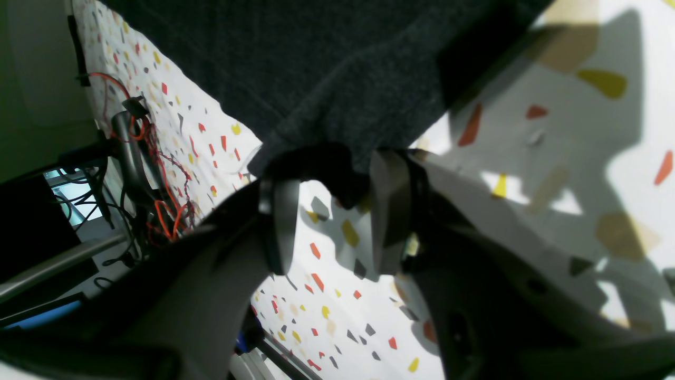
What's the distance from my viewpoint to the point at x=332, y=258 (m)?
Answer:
Approximately 0.165 metres.
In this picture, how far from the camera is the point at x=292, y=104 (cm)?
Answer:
Estimated at 13.8 centimetres.
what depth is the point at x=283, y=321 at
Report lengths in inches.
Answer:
Looks like 10.3 inches.
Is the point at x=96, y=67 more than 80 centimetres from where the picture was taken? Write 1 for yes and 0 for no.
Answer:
0
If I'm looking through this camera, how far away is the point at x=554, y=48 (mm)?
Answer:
Close to 69 millimetres.
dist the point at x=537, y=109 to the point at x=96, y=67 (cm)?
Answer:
Close to 56.4 centimetres.
